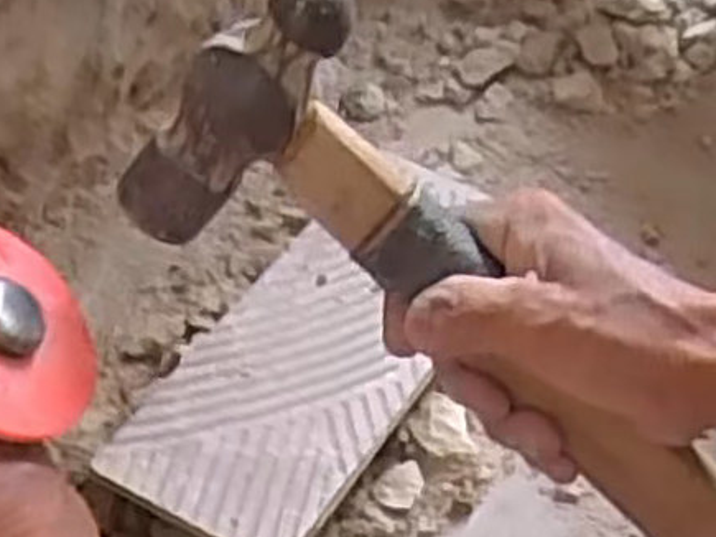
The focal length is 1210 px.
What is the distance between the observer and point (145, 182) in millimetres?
432

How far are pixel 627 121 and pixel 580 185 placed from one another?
0.055 metres

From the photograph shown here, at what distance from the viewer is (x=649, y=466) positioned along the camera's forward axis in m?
0.430

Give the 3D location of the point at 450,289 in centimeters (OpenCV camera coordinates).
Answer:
(3.2, 0.7, 40.9)

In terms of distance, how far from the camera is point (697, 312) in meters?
0.388

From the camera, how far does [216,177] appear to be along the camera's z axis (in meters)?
0.428

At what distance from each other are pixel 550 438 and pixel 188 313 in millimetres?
225

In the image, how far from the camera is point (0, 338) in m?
0.392

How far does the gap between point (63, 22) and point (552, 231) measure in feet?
0.819

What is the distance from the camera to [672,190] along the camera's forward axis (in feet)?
2.042

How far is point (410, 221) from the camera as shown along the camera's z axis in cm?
41.7

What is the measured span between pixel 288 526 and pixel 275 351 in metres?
0.090

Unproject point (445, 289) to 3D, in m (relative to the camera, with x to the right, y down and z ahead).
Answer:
(0.030, 0.007, 0.410)

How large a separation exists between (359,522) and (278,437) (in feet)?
0.167

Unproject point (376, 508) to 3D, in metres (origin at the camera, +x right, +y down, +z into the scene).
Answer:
(0.008, 0.104, 0.524)

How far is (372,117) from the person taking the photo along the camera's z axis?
0.660 metres

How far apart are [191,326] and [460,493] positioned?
0.150m

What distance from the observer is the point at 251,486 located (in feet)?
1.646
